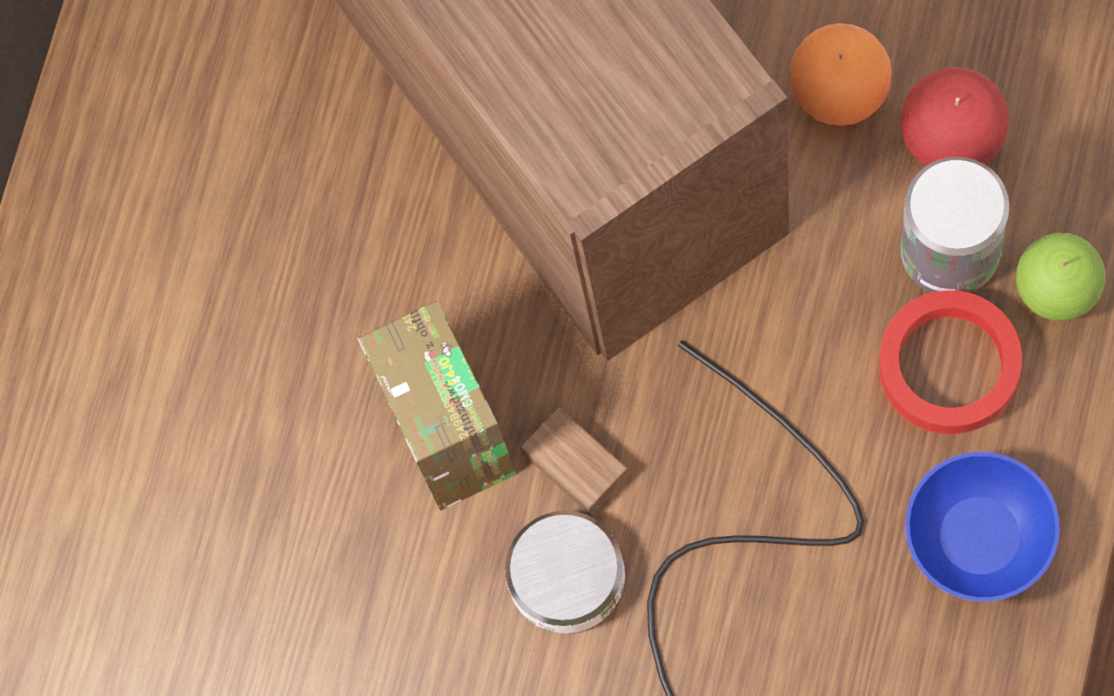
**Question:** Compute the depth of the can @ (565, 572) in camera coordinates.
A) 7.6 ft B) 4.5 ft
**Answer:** A

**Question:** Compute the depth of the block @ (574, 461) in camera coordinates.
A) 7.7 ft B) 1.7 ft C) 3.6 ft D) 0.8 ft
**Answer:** A

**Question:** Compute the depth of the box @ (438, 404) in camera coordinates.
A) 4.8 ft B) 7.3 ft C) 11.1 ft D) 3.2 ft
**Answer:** B

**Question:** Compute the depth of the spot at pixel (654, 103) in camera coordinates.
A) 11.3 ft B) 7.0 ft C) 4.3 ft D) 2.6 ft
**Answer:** B

